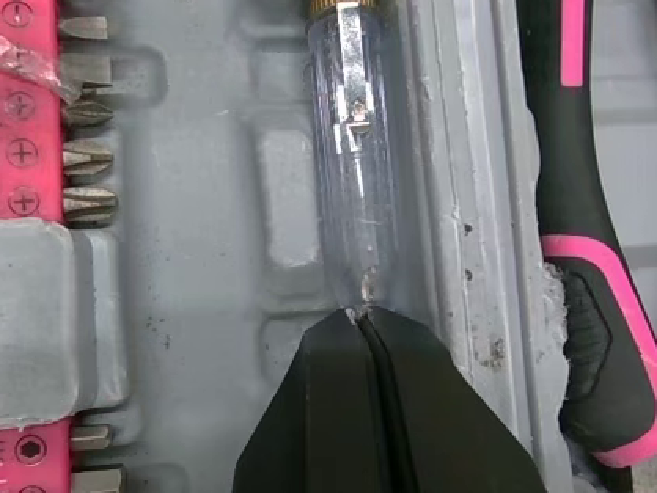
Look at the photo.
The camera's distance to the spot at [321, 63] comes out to 4.4 inches.
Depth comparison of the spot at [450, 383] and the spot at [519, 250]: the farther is the spot at [519, 250].
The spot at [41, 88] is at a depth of 3.9 inches.
